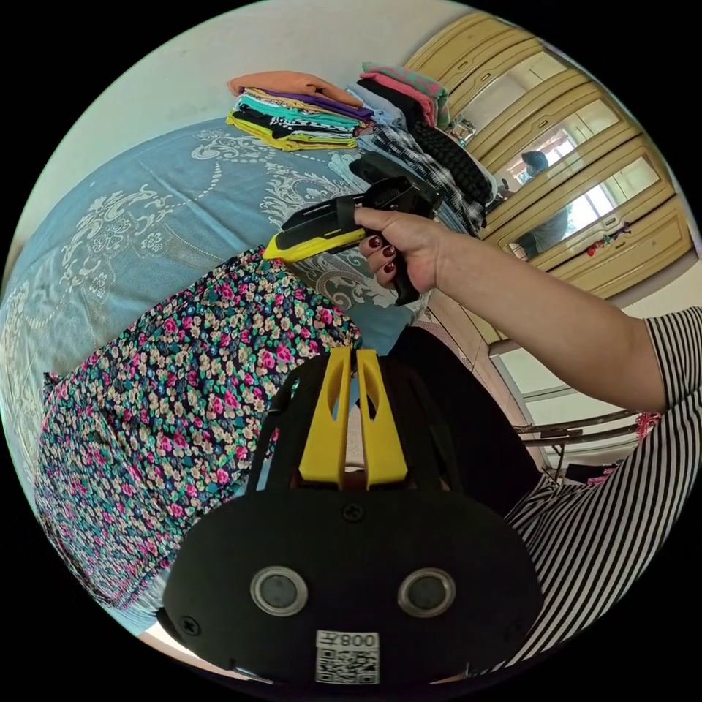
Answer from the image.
the point at x=442, y=335 z-depth: 125.8 centimeters
Euclidean the point at x=442, y=335–the point at x=237, y=492: 132.4 centimeters
the point at x=458, y=426 camera distance: 25.0 centimeters
the point at x=220, y=416 depth: 18.2 centimeters
3D distance between the point at x=425, y=456 and the point at x=220, y=416: 20.2 centimeters
the point at x=500, y=374 or the point at x=260, y=335 in front: the point at x=260, y=335
camera-nearest of the point at x=425, y=456 and the point at x=237, y=492: the point at x=425, y=456
distance between the point at x=500, y=374 and the point at x=458, y=426: 169.2 centimeters
